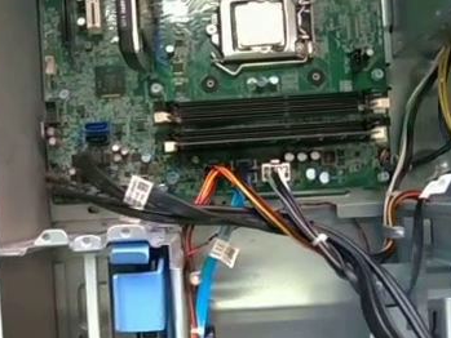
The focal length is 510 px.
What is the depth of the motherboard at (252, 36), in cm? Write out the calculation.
Real size: about 24.4 cm
Edge pixels: (42, 44), (382, 32)
Size in the image = sqrt((382 - 42)^2 + (44 - 32)^2) = 340 px
Distance from the camera = focal length * real size / size in the image = 510 * 24.4 / 340 = 36.6 cm
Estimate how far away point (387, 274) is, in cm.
29.5
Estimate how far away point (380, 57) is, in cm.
36.3
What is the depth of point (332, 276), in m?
0.384
